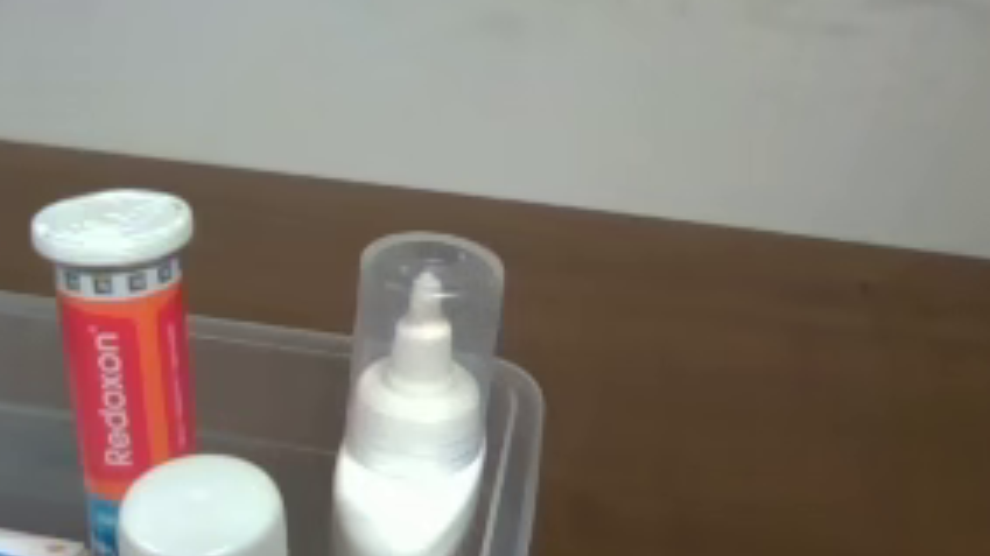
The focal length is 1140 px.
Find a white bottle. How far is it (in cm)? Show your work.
Pixel: (414, 449)
Edges: (338, 482), (477, 498)
Apparent span = sqrt((477 - 338)^2 + (498 - 482)^2) = 140 px
True span ≈ 3.0 cm
Depth = focal length * true span / apparent span = 1140 * 3.0 / 140 = 24.4 cm
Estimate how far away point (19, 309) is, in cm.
30.0
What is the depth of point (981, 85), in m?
0.568
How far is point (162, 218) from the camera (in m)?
0.251
